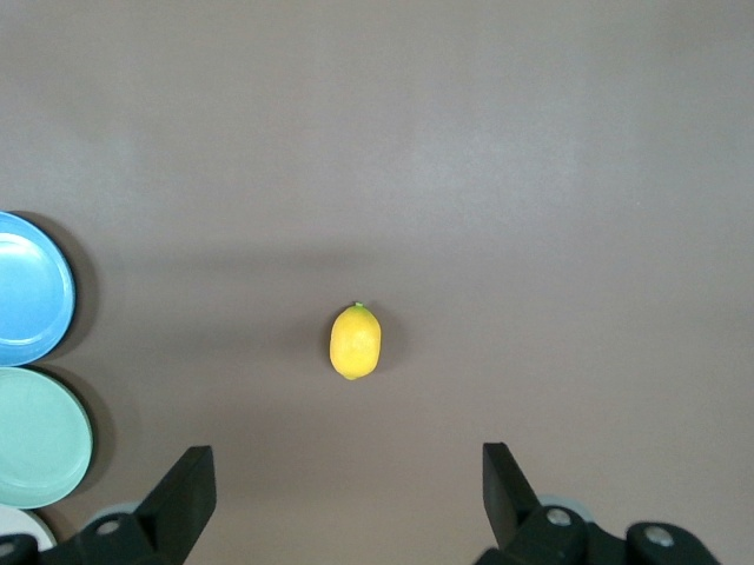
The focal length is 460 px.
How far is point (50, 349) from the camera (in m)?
0.575
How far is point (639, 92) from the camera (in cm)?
52.2
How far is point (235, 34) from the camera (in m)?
0.525
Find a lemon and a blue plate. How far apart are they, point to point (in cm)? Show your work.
Lemon: at (355, 340), depth: about 52.8 cm
Blue plate: at (24, 290), depth: about 57.2 cm
Gap across the image: about 42.6 cm
Depth gap = 57.2 - 52.8 = 4.4 cm
Total distance = sqrt(gap across the image^2 + depth gap^2) = sqrt(42.6^2 + 4.4^2) = 42.8 cm
